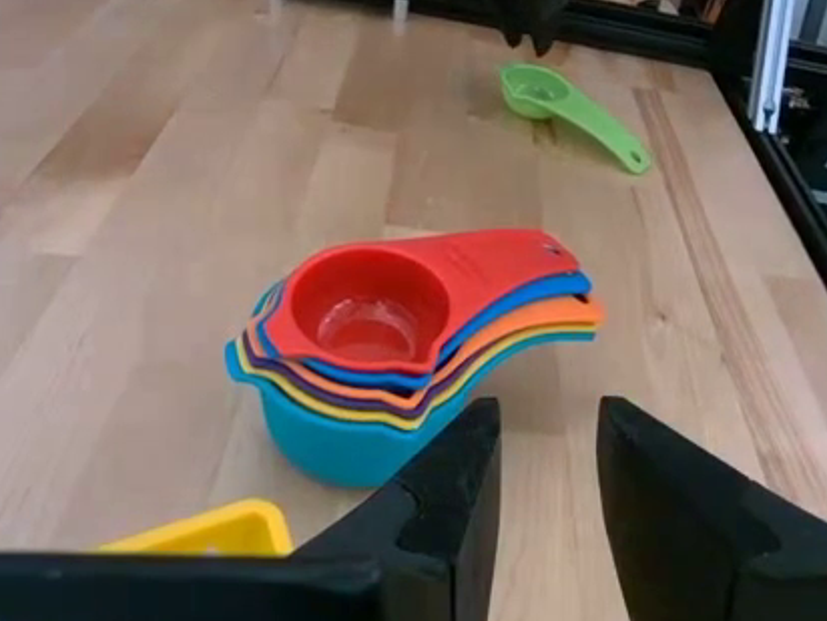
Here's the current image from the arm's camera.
which direction in depth does the red measuring cup near (x=384, y=298) travel to get to the small green plastic measuring cup near (x=540, y=93): farther from the camera or closer to it?
A. closer B. farther
B. farther
Would moving right or moving left take the gripper away from the red measuring cup near (x=384, y=298)?
A. right B. left
A. right
Horizontal position check: is the small green plastic measuring cup near (x=540, y=93) right or left of the red measuring cup near (x=384, y=298) in the image?
A. right B. left
A. right
